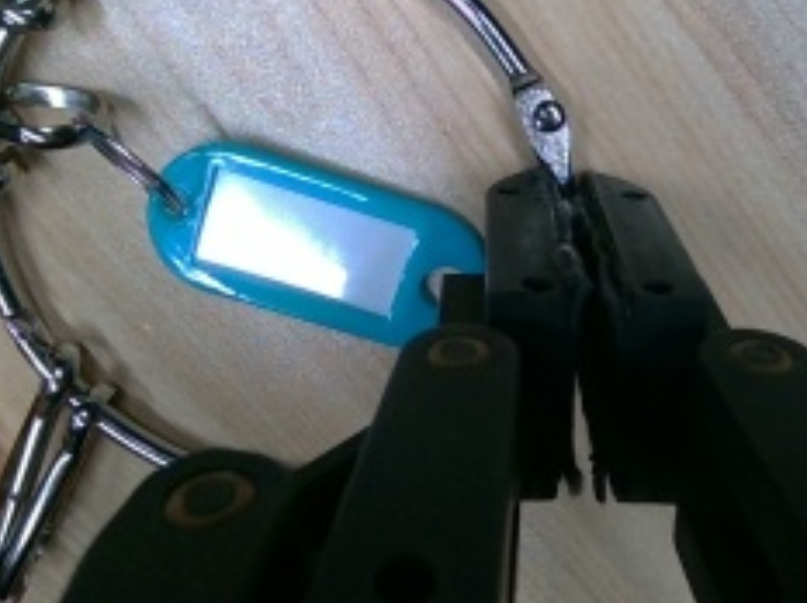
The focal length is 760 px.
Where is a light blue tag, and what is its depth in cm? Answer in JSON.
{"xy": [296, 237], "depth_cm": 10.8}
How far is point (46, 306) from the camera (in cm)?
11.5
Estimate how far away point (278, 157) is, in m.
0.11
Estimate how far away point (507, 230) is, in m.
0.08
